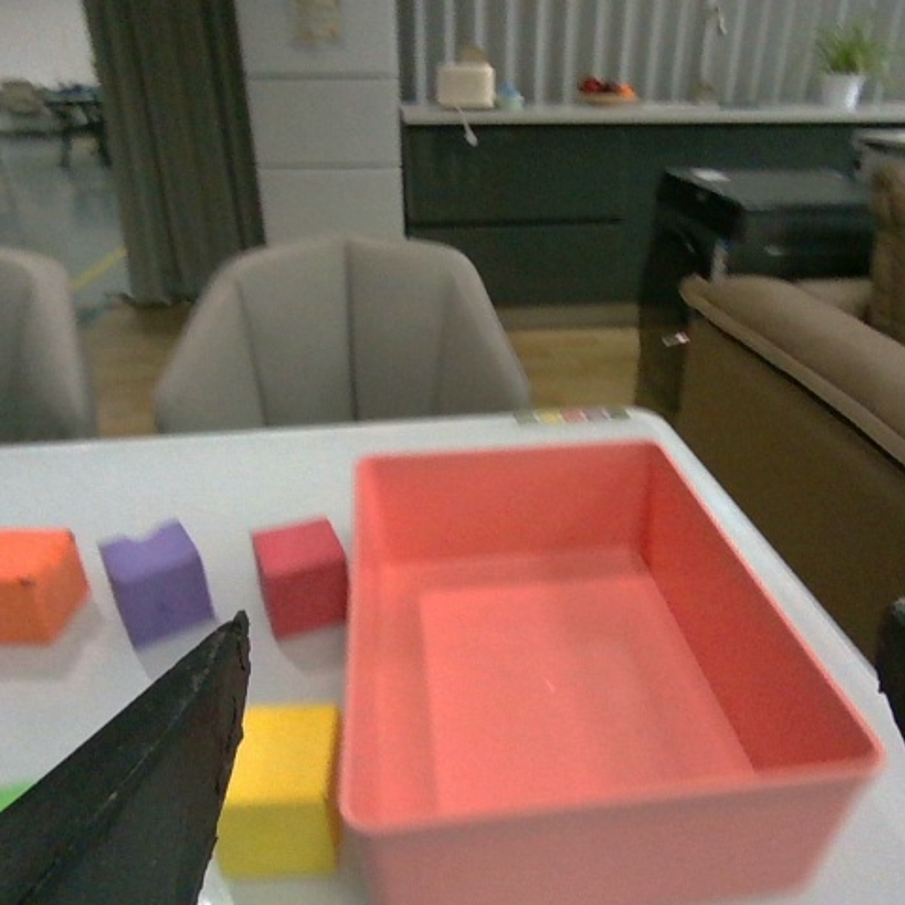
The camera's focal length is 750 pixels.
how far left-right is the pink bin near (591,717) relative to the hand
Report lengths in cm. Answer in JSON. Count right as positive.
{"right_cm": 7}
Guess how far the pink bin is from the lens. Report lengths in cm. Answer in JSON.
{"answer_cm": 49}
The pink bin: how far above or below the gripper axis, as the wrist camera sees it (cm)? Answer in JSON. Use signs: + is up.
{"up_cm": -32}
